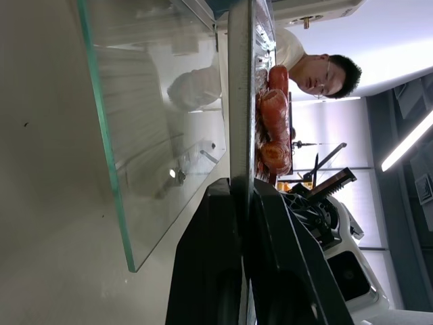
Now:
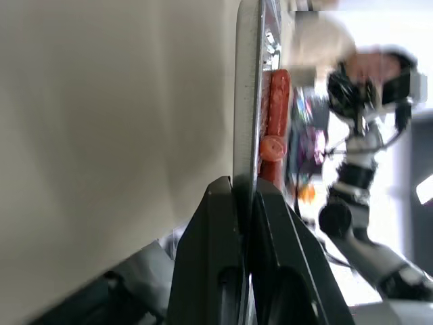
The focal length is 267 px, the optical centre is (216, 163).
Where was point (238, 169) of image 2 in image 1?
moved
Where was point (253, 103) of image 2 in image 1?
moved
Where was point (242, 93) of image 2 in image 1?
moved
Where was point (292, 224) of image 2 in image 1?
on the gripper
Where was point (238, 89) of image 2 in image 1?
moved
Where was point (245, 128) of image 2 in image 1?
moved
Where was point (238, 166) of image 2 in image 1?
moved
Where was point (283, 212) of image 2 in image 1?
on the gripper
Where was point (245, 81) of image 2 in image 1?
moved
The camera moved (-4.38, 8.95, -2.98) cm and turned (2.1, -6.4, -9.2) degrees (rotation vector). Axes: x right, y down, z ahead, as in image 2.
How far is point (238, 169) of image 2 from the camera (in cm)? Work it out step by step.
In image 1: it moved, so can't triangulate
Depth by eye ≈ 7.4 cm
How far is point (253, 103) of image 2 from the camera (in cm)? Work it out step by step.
In image 1: it moved, so can't triangulate
Depth by eye ≈ 6.8 cm
